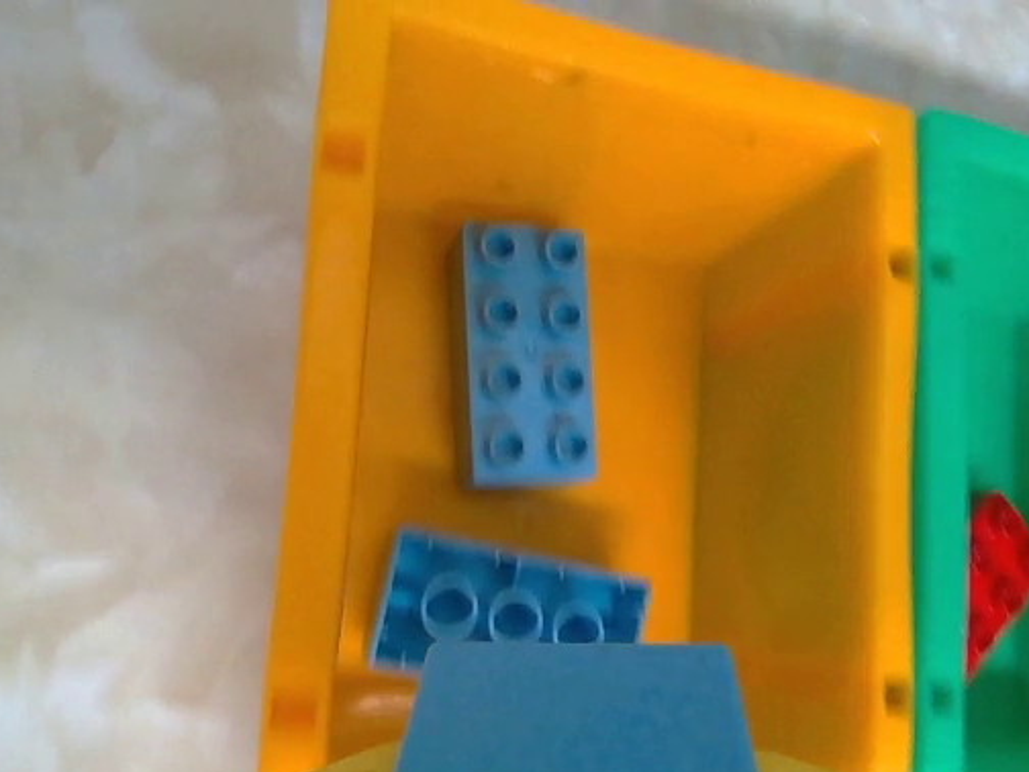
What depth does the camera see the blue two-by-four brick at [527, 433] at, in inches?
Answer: Around 7.6 inches
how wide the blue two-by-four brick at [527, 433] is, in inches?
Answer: Around 1.2 inches
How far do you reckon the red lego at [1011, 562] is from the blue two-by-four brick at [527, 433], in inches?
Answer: Around 6.1 inches
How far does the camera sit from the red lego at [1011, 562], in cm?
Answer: Around 24.0 centimeters
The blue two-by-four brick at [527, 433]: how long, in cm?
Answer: Around 6.3 centimeters
